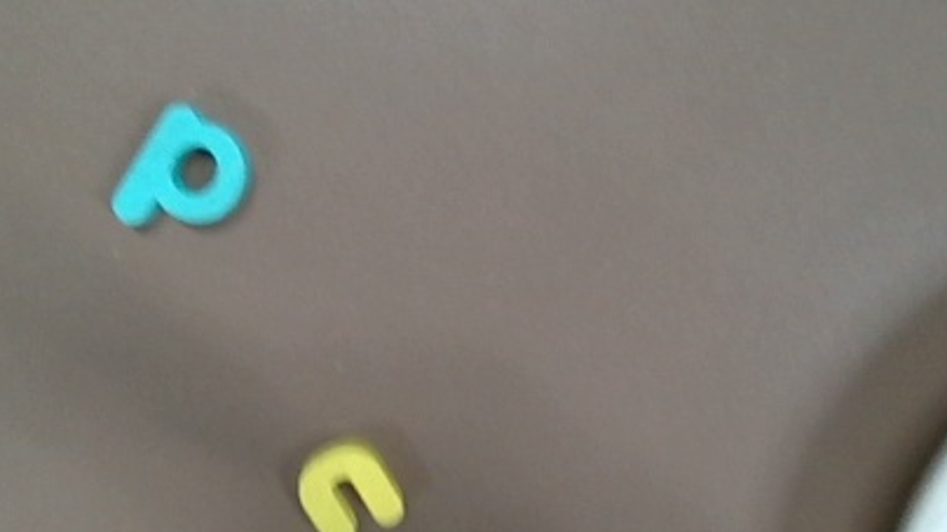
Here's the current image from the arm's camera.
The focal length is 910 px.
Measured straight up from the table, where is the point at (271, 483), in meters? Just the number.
0.000
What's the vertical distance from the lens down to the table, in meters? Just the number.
0.229
